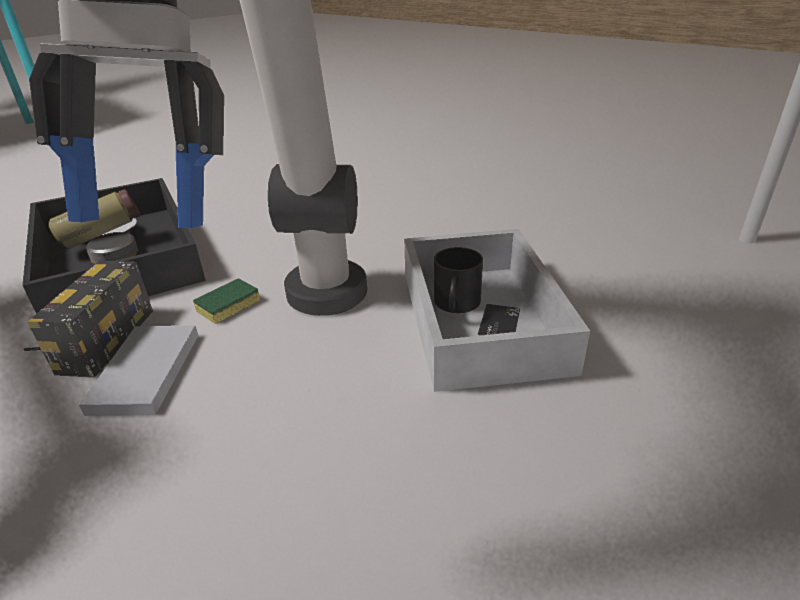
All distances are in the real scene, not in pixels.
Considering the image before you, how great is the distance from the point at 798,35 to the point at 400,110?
207.3cm

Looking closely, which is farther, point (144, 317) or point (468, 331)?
point (144, 317)

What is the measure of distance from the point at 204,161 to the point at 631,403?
571 mm

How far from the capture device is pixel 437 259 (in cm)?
85.5

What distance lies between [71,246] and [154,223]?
0.186 meters

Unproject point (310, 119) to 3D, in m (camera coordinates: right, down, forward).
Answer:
(-0.116, -0.233, 0.693)

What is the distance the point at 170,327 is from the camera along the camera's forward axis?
0.812m

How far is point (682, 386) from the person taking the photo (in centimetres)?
69.7

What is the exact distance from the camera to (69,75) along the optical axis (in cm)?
33.3

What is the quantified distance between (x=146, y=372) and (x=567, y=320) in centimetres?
57.1

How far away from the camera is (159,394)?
2.286 feet

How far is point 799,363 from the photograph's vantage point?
72.6 cm

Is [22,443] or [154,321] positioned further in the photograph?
[154,321]

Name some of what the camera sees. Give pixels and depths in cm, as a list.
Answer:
- card (499, 320): 82.6 cm
- box (140, 372): 72.6 cm

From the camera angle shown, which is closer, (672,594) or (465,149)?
(672,594)

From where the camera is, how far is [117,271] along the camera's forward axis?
0.811m

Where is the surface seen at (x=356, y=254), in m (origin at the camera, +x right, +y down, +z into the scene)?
(-0.083, -0.087, 1.029)

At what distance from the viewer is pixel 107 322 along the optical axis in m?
0.773
